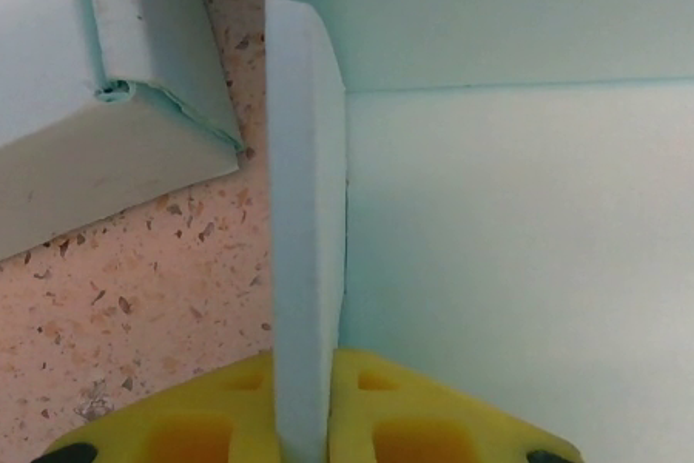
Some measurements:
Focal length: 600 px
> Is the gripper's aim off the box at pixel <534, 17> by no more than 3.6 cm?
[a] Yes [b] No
[b]
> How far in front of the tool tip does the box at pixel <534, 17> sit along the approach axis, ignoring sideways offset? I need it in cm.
1.6 cm
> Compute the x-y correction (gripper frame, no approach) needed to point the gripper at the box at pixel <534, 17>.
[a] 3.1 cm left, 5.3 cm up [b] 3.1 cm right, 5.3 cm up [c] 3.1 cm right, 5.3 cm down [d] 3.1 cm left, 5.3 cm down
[b]
